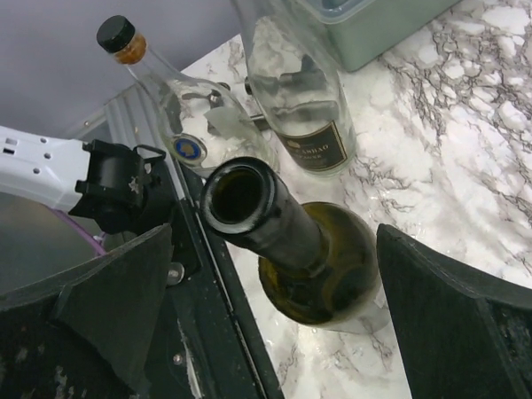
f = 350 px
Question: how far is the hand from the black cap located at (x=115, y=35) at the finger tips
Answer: Distance is 20.5 cm.

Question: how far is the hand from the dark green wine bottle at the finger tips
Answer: Distance is 2.1 cm.

